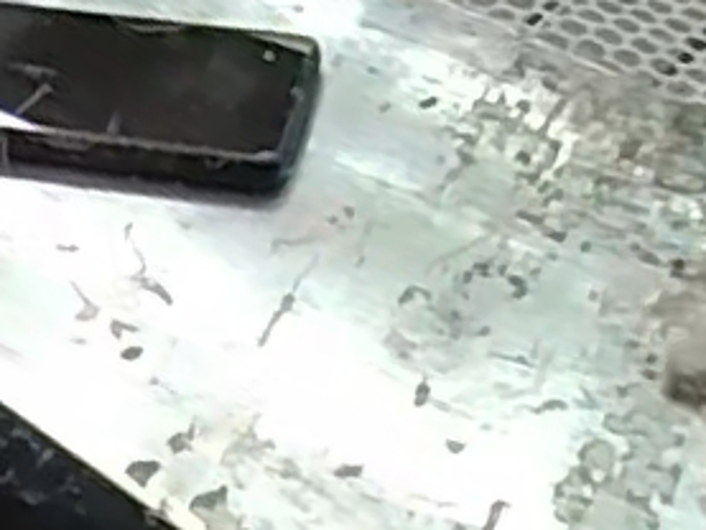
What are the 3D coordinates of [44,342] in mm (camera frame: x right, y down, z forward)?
(-96, 24, 441)

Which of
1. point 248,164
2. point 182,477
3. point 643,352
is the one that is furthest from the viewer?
point 248,164

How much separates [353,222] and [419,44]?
0.095 meters

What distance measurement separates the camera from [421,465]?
0.408 metres

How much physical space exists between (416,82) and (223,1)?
0.278 feet

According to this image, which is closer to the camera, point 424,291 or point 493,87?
point 424,291

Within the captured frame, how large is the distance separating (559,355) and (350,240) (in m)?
0.081

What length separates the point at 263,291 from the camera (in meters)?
0.459

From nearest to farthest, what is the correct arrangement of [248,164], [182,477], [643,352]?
1. [182,477]
2. [643,352]
3. [248,164]

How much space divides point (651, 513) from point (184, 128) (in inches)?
8.37

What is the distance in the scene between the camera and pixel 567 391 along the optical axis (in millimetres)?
431

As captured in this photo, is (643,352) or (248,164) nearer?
(643,352)

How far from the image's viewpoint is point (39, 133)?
0.501 meters

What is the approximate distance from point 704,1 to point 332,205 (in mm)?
228

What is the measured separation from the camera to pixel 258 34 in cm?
53.7

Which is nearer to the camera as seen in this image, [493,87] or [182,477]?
[182,477]

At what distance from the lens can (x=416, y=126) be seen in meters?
0.521

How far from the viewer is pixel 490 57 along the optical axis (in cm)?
53.7

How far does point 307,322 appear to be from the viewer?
44.9 cm

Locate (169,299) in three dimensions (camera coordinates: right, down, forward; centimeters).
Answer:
(-5.9, 1.1, 45.5)

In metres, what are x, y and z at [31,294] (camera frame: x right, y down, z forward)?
(-0.103, 0.009, 0.454)

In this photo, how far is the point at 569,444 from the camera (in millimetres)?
416
